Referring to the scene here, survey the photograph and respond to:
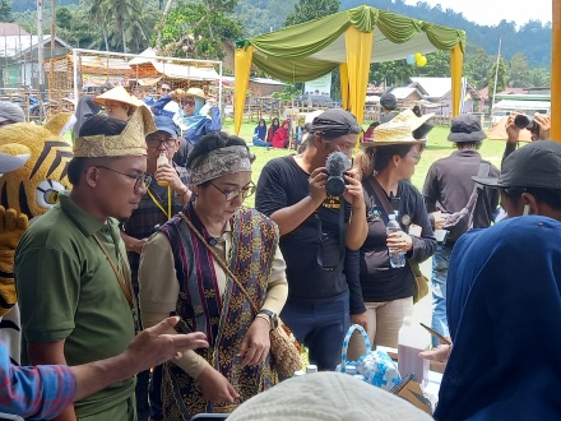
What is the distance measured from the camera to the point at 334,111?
326 centimetres

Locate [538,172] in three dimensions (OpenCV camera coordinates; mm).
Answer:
(911, -134, 2253)

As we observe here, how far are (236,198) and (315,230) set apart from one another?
3.06 ft

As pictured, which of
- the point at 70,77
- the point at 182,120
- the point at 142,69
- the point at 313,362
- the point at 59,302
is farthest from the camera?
the point at 142,69

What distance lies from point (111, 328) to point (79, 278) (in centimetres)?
23

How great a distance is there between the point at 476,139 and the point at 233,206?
10.5ft

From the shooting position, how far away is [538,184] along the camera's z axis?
226 cm

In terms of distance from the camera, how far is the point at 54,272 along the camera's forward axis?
184 centimetres

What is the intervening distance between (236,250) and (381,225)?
138cm

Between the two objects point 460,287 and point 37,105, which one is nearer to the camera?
point 460,287

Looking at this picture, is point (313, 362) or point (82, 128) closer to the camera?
point (82, 128)

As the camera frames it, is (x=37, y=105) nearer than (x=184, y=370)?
No

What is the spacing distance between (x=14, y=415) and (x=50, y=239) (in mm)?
541

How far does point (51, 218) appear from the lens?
195cm

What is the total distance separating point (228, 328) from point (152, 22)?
235ft

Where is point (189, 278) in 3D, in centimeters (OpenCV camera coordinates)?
(-34, 25, 225)

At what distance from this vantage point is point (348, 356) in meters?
3.13

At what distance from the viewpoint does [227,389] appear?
2.19m

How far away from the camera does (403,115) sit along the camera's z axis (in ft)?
12.5

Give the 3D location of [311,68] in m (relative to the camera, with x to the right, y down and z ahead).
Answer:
(0.74, -3.43, 14.89)

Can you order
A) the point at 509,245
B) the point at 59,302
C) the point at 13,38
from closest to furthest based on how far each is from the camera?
the point at 509,245, the point at 59,302, the point at 13,38

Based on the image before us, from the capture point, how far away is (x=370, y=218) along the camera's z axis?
11.4 ft

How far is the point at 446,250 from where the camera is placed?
4.92 meters
